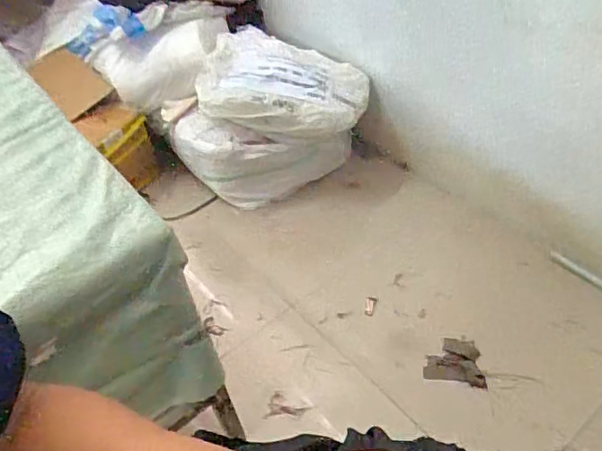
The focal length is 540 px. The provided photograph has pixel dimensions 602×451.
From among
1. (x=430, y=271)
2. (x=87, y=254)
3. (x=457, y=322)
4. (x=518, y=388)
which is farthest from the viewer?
(x=430, y=271)

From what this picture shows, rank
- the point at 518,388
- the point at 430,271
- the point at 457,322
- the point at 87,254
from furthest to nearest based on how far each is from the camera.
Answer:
1. the point at 430,271
2. the point at 457,322
3. the point at 518,388
4. the point at 87,254

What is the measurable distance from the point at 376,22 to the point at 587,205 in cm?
64.8

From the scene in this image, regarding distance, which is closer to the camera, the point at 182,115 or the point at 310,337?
the point at 310,337

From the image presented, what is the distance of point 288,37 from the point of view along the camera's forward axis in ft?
4.965

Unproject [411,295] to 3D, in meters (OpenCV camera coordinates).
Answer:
(0.256, 0.160, 1.238)

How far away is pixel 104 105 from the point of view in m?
1.311

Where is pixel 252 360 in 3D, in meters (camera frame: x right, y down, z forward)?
(-0.104, 0.287, 1.140)

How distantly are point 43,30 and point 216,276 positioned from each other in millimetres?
845

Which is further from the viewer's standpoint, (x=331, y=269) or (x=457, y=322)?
(x=331, y=269)

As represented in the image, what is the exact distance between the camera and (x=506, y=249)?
4.245 feet

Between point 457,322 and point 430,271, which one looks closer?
point 457,322

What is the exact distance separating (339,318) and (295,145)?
0.431 meters

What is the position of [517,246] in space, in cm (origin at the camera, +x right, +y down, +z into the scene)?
(51.8, 5.0, 128.2)

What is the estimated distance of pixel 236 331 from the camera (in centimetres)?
118.3

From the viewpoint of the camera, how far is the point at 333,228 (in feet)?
4.711

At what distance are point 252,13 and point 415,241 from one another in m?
0.750

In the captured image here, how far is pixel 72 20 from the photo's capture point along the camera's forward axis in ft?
4.502

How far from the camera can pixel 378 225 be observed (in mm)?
1445

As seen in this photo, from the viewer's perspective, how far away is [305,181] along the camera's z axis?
4.700ft

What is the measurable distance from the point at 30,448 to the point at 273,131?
3.382 ft

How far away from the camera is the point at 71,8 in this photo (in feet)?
4.547

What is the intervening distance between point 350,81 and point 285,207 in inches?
14.67
